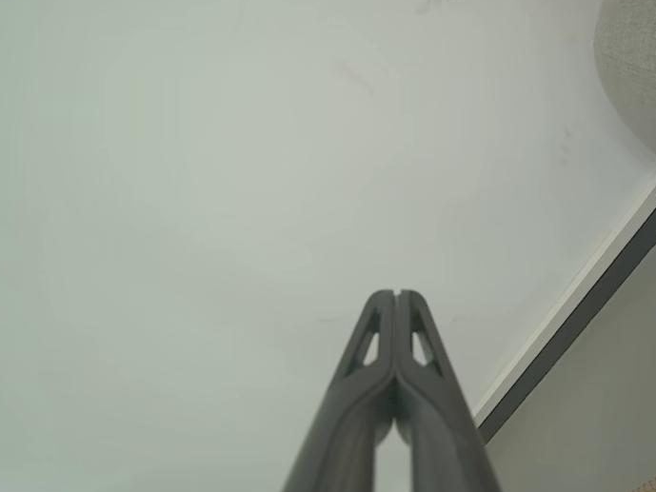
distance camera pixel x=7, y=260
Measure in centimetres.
65.9 cm

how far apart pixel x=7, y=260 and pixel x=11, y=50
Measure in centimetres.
26.5 cm

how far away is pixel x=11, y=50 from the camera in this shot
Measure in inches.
21.3 in

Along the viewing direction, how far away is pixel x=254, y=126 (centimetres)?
55.7 cm

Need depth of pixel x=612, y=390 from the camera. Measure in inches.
23.0 in

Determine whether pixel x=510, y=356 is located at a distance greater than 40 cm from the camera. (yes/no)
yes

